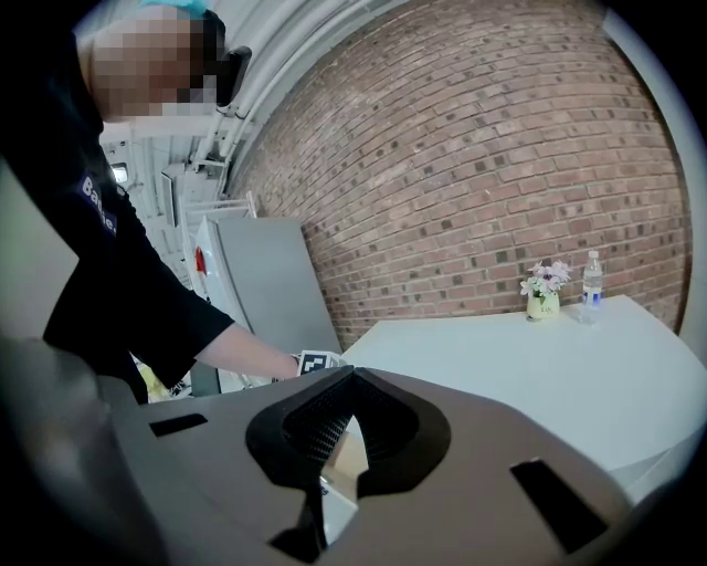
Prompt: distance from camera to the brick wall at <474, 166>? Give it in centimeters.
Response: 47.0 cm

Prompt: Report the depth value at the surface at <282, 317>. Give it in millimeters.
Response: 814 mm

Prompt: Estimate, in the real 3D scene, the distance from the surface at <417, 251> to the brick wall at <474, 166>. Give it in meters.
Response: 0.413 m

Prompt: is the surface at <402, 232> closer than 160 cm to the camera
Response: yes

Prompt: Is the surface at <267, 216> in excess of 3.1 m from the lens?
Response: no

